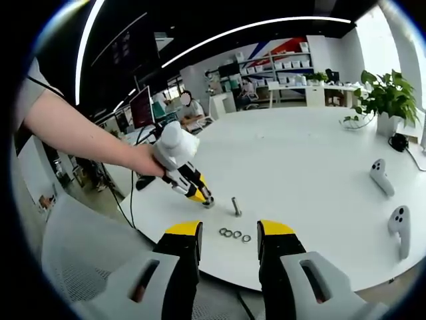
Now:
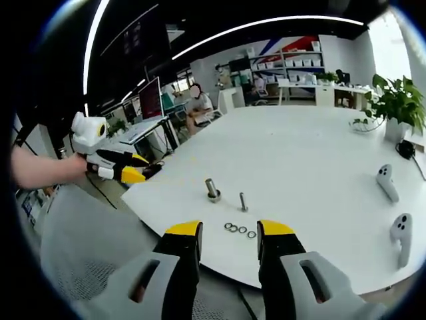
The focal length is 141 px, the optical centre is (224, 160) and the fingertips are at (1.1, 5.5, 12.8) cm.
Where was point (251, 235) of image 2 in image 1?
[246, 238]
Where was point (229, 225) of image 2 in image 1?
[224, 230]
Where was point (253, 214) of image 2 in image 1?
[246, 218]
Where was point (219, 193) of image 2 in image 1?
[212, 199]
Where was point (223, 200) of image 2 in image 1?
[216, 206]
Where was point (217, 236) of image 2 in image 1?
[213, 241]
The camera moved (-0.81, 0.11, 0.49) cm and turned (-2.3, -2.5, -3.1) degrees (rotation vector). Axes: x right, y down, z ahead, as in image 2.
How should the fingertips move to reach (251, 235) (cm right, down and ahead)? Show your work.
Same point in image 1: (246, 238)
Lens distortion: too large to triangulate
Estimated depth ≈ 26.0 cm
Right of the camera ≈ 5.8 cm
Down from the camera ≈ 15.6 cm
From the fingertips = (right, down, depth) - fingertips = (5.8, 15.6, 26.0) - (1.1, 5.5, 12.8) = (4.7, 10.1, 13.2) cm
Between the fingers? no
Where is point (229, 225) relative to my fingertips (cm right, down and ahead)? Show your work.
Same point in image 1: (224, 230)
Lens distortion: small
Without the rotation = (224, 230) rotated by (2.3, 2.5, 3.1) degrees = (227, 223)
Shift in x = 227 - 229 = -2 px, too small to triangulate
Estimated depth ≈ 29.6 cm
Right of the camera ≈ 1.3 cm
Down from the camera ≈ 14.7 cm
From the fingertips = (right, down, depth) - fingertips = (1.3, 14.7, 29.6) - (1.1, 5.5, 12.8) = (0.2, 9.2, 16.8) cm
Between the fingers? no
